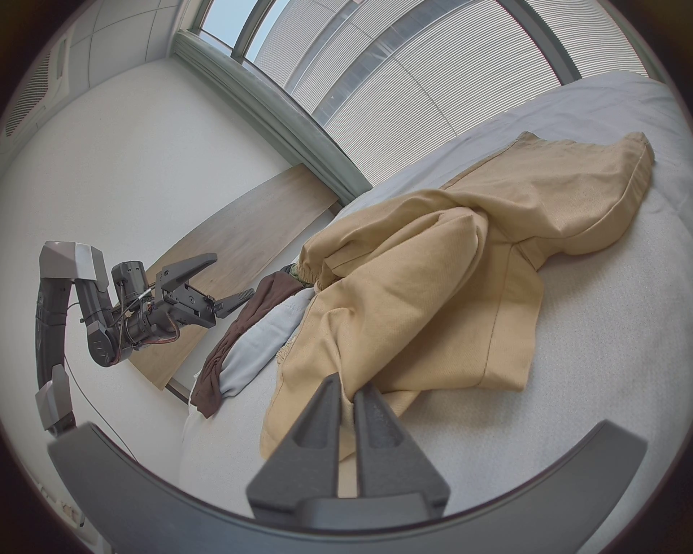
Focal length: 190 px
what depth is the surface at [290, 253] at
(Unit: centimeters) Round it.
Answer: Maybe 103 cm.
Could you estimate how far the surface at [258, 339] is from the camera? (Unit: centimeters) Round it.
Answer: 30 cm or so.
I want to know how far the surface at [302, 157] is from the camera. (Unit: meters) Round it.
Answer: 1.14 m, roughly.
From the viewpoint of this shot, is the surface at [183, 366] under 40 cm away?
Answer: no
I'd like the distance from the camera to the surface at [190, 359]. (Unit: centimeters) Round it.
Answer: Close to 61 cm.
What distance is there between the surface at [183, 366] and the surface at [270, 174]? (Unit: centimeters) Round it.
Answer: Just about 120 cm.
